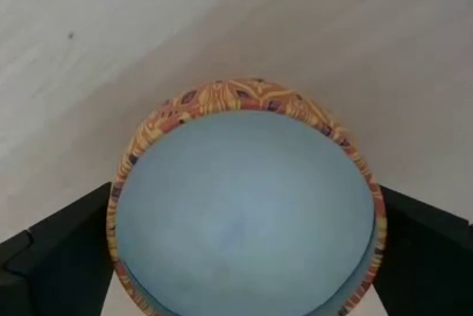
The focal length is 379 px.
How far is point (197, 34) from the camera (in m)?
0.104
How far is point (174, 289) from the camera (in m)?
0.083
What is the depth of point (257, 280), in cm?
8.2
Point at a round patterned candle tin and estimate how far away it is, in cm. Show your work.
Pixel: (245, 217)
Opposite edges: (109, 205), (383, 205)
Apparent size = 383 − 109 = 274 px
Actual size ≈ 5.7 cm
Distance from the camera = focal length × actual size ÷ apparent size = 379 × 5.7 ÷ 274 = 7.9 cm
